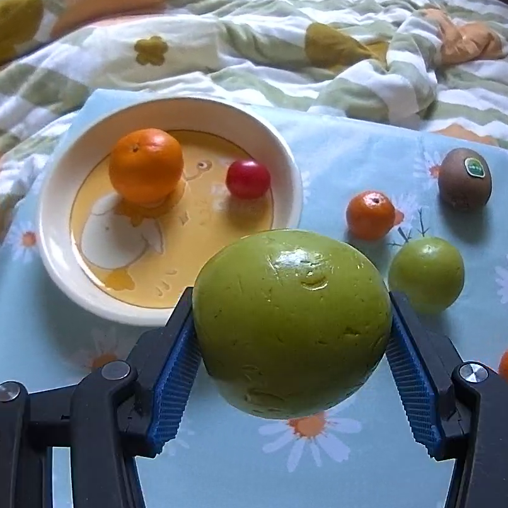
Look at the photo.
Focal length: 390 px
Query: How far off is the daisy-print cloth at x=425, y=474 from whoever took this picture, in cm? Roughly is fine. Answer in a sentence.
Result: From the viewpoint of this photo, the daisy-print cloth at x=425, y=474 is 20 cm away.
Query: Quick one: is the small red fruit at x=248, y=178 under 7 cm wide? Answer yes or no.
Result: Yes
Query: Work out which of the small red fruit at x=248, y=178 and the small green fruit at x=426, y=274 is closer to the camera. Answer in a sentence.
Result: Between the small red fruit at x=248, y=178 and the small green fruit at x=426, y=274, the one that comes first in depth is the small green fruit.
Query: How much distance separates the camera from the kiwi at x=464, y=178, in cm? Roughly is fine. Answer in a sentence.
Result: The distance from the camera to the kiwi at x=464, y=178 is 30 cm.
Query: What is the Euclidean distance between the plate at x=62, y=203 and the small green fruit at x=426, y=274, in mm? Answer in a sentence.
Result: The plate at x=62, y=203 and the small green fruit at x=426, y=274 sit about 273 mm from each other.
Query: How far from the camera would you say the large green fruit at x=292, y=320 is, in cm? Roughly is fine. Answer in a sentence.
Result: From where the picture was taken, the large green fruit at x=292, y=320 is about 8 cm away.
